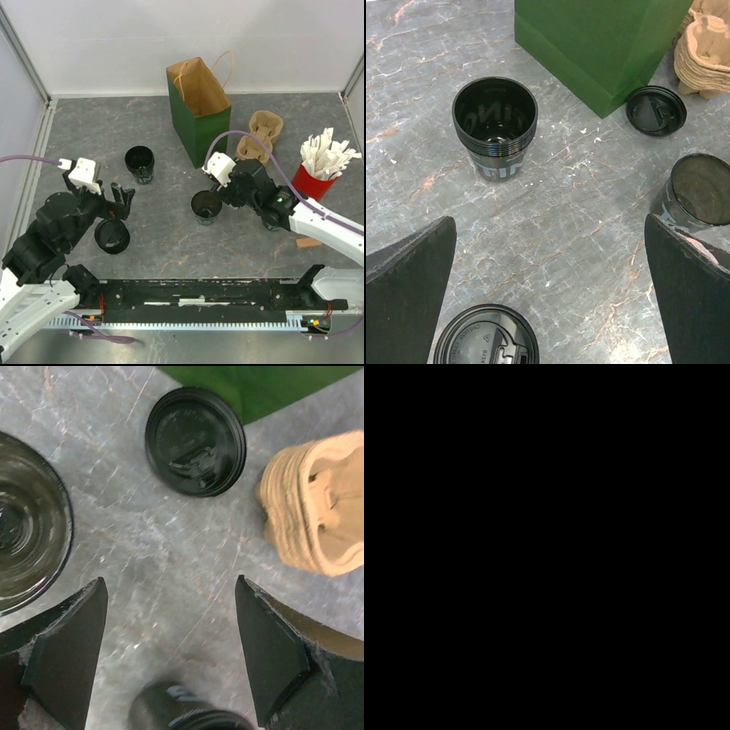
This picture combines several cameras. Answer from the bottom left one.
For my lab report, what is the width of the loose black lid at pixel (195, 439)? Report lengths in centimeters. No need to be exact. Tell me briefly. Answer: Roughly 9 cm.
